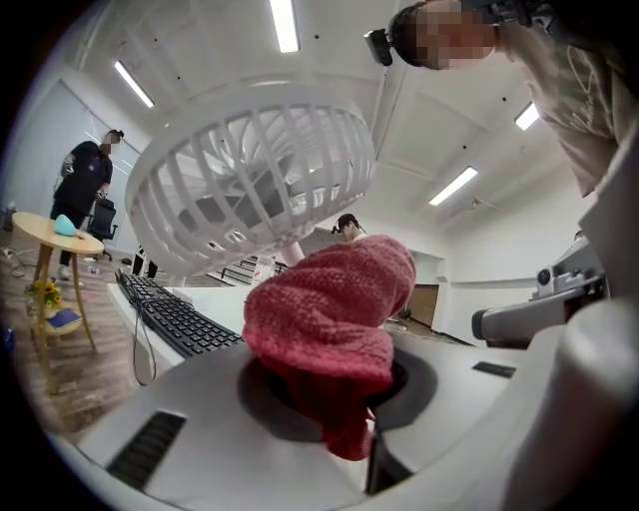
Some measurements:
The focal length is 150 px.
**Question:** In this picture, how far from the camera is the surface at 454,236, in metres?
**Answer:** 3.37 metres

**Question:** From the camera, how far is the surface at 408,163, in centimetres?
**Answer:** 254 centimetres

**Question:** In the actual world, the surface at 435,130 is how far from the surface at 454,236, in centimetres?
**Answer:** 282 centimetres

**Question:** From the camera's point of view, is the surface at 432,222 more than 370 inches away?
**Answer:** nope

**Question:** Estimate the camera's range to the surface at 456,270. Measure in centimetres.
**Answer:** 308 centimetres

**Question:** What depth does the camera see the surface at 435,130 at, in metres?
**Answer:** 1.69 metres

